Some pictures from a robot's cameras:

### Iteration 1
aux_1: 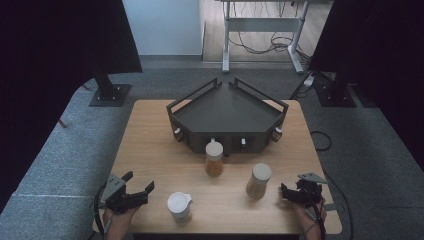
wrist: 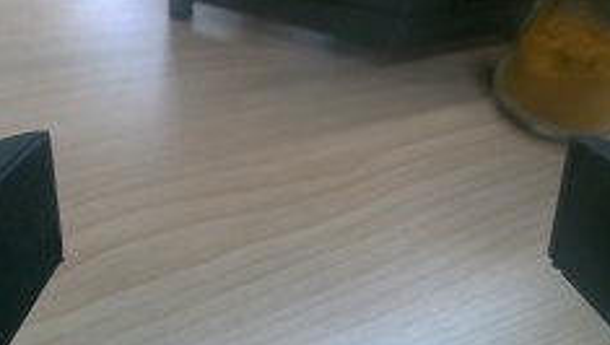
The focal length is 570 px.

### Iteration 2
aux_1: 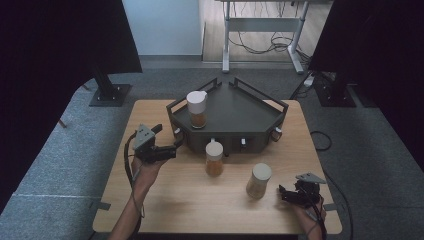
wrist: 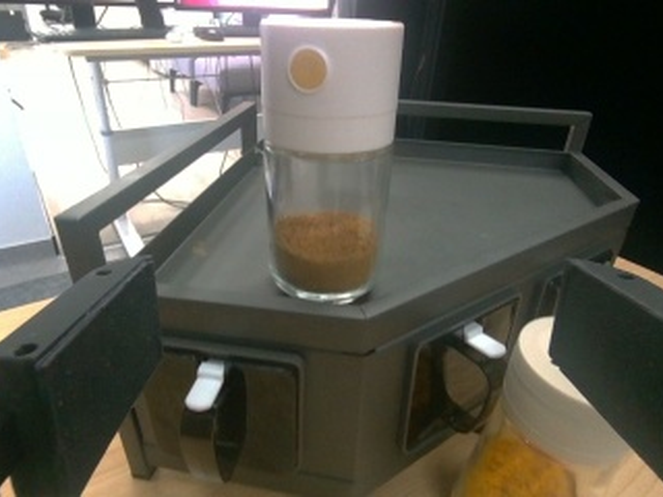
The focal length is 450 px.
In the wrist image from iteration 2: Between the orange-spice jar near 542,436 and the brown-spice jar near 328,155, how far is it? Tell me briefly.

0.148 metres or so.

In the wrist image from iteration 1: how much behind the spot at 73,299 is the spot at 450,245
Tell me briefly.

0.050 metres farther.

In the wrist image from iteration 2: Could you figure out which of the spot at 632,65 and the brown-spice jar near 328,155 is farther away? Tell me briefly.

The spot at 632,65, by depth.

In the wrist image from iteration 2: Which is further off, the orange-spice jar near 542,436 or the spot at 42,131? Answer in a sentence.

That's the spot at 42,131.

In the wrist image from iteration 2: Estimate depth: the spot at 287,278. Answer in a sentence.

It's about 0.217 metres away.

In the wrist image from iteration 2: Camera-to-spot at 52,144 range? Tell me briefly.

Estimated at 2.582 metres.

